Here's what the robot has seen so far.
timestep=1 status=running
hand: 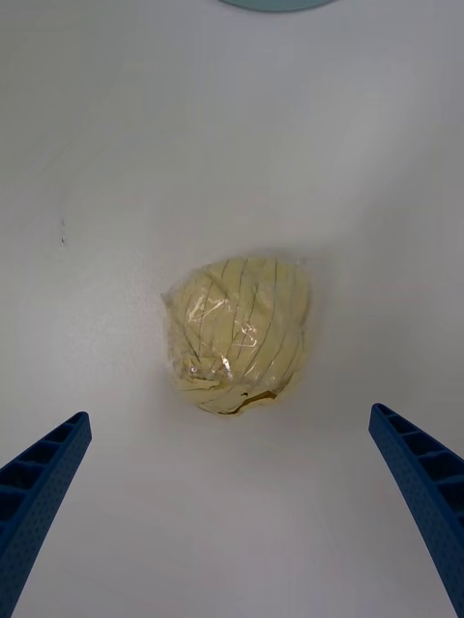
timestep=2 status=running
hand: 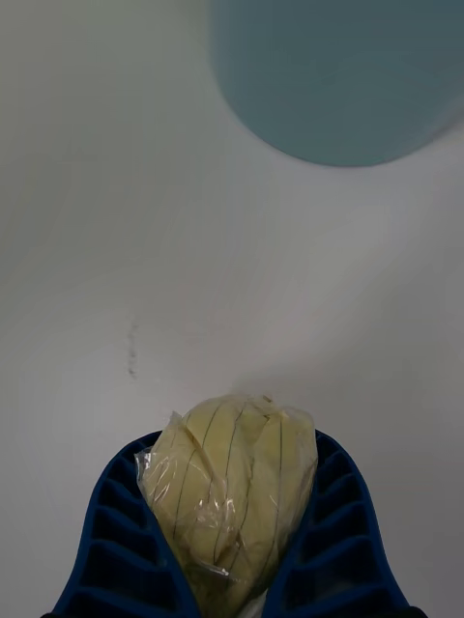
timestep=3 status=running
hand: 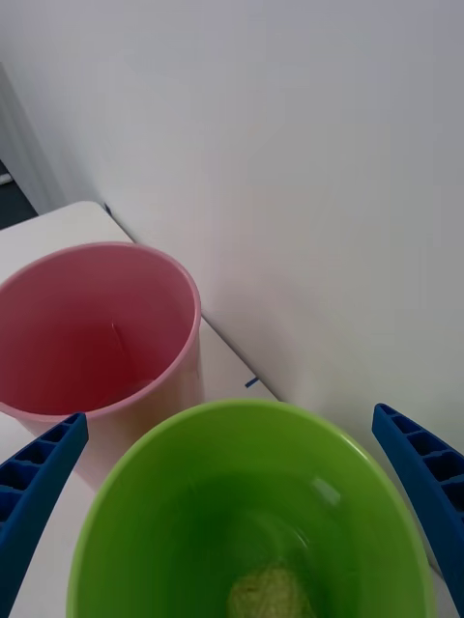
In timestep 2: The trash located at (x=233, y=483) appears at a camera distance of 3.7 in.
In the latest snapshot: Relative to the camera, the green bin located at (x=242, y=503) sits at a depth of 12.2 in.
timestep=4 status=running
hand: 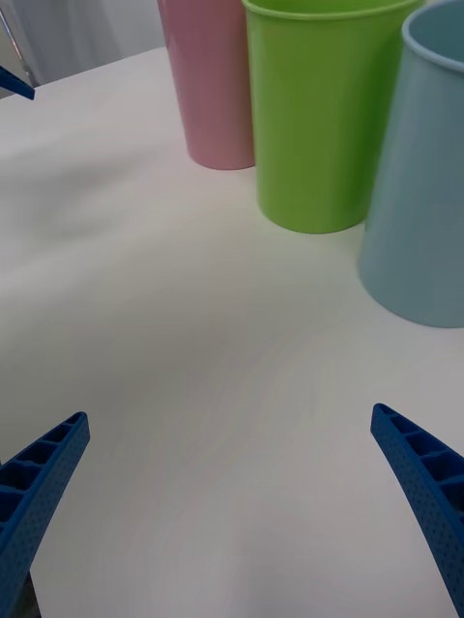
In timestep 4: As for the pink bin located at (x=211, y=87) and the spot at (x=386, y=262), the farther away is the pink bin located at (x=211, y=87).
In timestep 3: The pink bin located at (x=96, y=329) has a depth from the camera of 15.4 in.
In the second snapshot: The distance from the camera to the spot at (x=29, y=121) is 8.3 in.
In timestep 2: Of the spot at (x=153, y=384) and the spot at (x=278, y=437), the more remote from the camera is the spot at (x=153, y=384).
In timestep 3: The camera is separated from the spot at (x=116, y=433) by 9.8 in.
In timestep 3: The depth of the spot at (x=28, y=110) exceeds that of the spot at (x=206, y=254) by 19.3 in.
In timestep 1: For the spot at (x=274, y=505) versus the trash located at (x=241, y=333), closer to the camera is the trash located at (x=241, y=333).
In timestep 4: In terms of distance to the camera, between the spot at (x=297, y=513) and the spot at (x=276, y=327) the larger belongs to the spot at (x=276, y=327).
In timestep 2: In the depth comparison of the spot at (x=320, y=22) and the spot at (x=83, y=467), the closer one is the spot at (x=320, y=22).
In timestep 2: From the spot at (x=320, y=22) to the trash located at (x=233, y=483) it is 5.7 in.
